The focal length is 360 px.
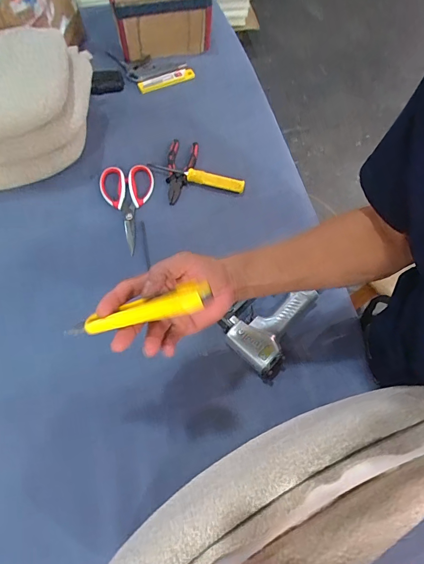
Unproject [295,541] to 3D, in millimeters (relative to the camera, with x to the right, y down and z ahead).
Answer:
(79, 246, 337)

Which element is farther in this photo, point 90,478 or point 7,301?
point 7,301

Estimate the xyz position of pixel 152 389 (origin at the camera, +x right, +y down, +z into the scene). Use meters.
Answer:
(-0.093, 0.168, 0.555)

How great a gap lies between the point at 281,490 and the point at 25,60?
69.9 cm

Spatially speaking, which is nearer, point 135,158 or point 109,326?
point 109,326

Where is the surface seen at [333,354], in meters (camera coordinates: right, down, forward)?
(0.205, 0.121, 0.600)

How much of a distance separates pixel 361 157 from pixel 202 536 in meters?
1.88

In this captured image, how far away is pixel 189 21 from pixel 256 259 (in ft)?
2.04

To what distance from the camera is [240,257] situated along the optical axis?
406 mm

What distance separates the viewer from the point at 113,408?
21.65 inches

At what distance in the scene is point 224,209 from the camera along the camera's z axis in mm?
680

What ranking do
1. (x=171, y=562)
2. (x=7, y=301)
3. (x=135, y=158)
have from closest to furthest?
(x=171, y=562)
(x=7, y=301)
(x=135, y=158)

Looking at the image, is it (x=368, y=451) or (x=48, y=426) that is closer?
(x=368, y=451)

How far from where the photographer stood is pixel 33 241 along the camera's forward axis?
64.0cm

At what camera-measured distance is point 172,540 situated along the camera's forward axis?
0.34 metres

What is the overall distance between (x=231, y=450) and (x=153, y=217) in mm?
418

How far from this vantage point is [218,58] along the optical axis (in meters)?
0.81

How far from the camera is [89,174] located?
2.277ft

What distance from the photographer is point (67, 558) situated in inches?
19.24

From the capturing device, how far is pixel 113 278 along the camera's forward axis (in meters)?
0.65

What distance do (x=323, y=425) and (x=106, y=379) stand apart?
33.3 cm

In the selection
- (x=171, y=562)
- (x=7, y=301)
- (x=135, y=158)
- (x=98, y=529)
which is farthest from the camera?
(x=135, y=158)

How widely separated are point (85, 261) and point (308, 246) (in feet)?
1.36
